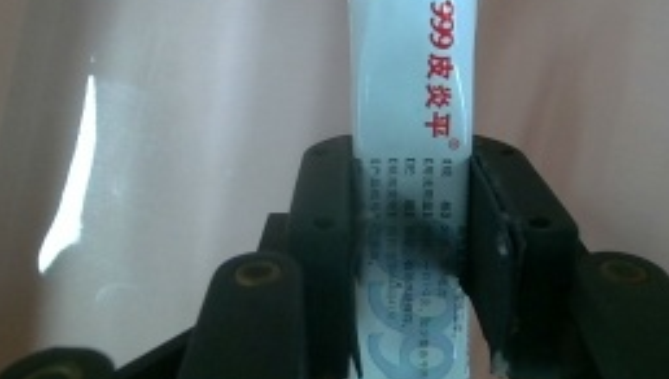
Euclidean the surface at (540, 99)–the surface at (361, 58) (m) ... 0.084
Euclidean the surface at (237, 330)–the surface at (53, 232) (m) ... 0.147
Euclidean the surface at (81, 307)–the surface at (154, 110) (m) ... 0.070
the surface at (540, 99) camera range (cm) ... 15.6
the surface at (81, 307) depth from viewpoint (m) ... 0.193
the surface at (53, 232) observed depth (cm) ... 18.6
